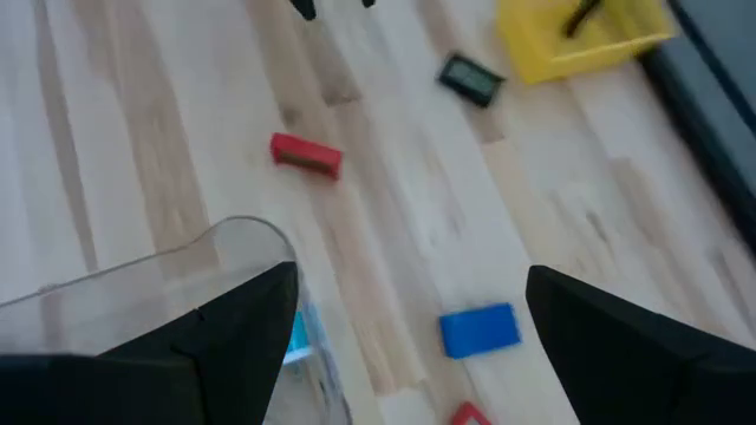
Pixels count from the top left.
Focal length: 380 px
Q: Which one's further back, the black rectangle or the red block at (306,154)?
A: My answer is the black rectangle.
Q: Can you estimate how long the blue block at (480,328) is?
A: 0.064 m.
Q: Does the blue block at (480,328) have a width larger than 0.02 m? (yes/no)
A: Yes.
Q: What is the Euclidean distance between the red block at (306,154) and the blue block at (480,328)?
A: I get 0.206 m.
